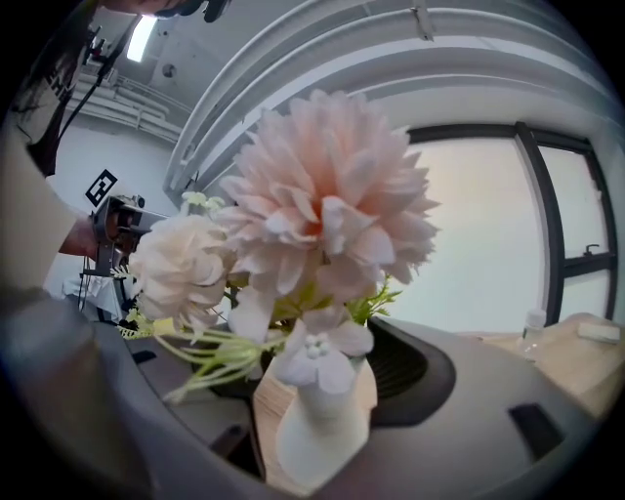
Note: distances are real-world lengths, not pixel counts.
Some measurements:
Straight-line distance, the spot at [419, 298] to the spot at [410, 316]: 0.12 metres.
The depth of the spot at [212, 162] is 1.36 metres.
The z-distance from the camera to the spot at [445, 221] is 0.65 metres.
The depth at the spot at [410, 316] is 0.72 metres.
